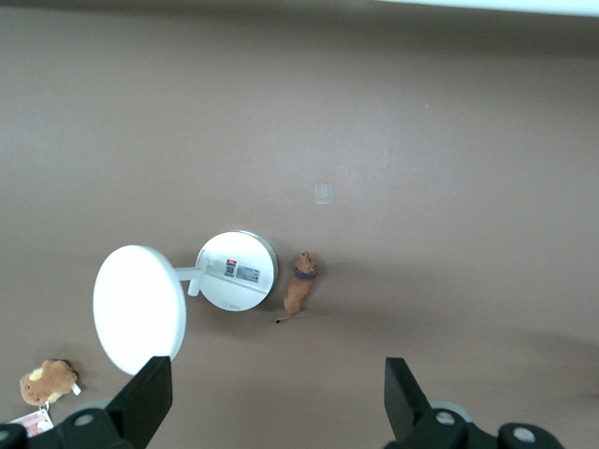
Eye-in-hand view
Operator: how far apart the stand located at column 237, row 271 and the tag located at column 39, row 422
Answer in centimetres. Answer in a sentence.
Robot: The tag located at column 39, row 422 lies at a distance from the stand located at column 237, row 271 of about 44.6 centimetres.
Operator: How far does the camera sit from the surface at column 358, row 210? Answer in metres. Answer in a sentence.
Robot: The depth of the surface at column 358, row 210 is 0.540 metres.
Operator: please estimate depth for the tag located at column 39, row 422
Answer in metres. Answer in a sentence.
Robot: The tag located at column 39, row 422 sits 0.611 metres from the camera.
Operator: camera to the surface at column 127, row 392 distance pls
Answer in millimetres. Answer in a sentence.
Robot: The camera sees the surface at column 127, row 392 at a depth of 119 millimetres.
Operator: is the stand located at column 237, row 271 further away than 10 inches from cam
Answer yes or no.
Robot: Yes
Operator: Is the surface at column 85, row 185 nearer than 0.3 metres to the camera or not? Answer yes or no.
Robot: No
